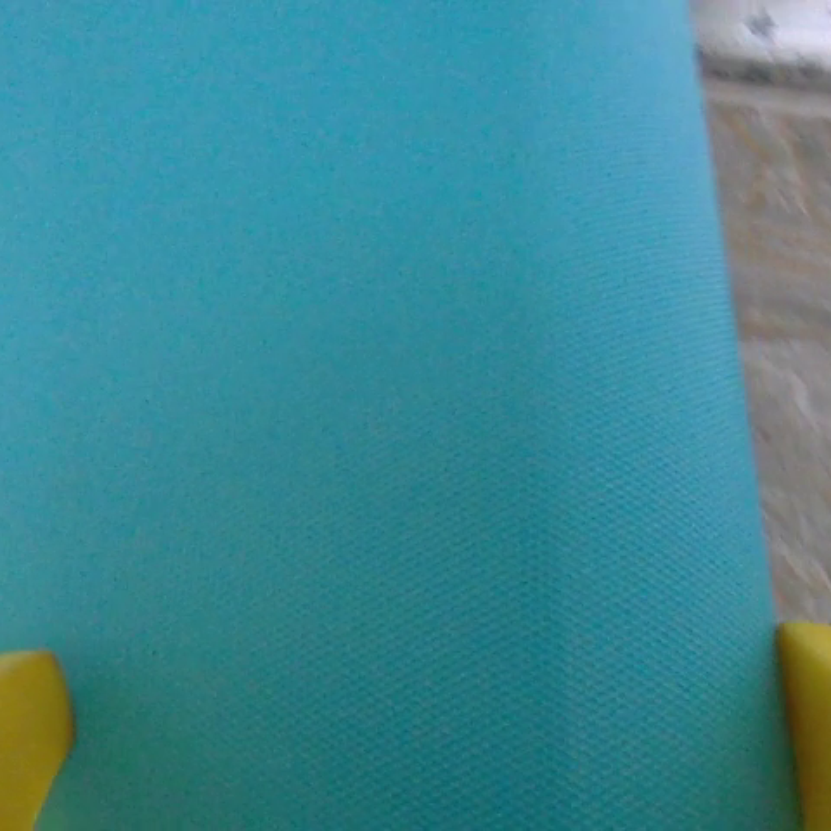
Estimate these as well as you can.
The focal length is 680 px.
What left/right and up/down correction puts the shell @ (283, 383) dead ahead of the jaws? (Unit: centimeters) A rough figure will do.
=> left: 2, up: 3
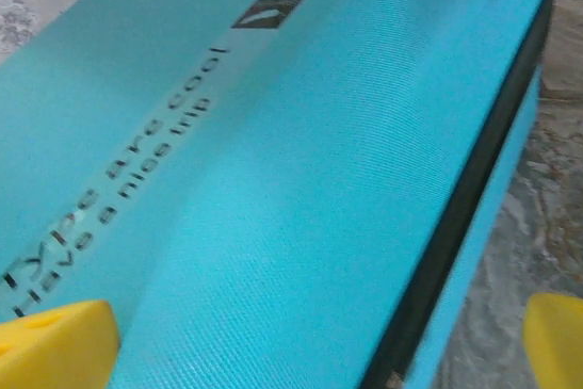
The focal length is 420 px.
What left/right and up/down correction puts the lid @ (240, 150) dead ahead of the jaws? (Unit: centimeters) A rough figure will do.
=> left: 2, up: 2
